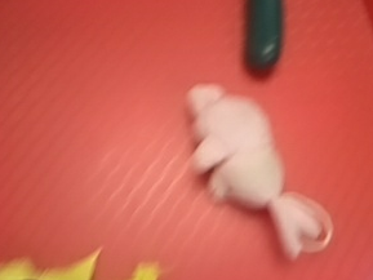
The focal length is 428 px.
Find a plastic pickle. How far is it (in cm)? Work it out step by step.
Location: (264, 17)
Edge pixels: (246, 22), (284, 23)
Size in pixels = √((284 − 246)² + (23 − 22)²) = 38 px
True size ≈ 2.4 cm
Distance from the camera = focal length × true size ÷ size in pixels = 428 × 2.4 ÷ 38 = 27.0 cm
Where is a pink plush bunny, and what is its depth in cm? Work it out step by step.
Location: (242, 160)
Edge pixels: (195, 85), (299, 255)
Size in pixels = √((299 − 195)² + (255 − 85)²) = 199 px
True size ≈ 11.2 cm
Distance from the camera = focal length × true size ÷ size in pixels = 428 × 11.2 ÷ 199 = 24.1 cm
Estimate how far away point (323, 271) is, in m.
0.25
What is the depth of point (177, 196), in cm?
24.8
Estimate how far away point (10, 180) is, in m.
0.24
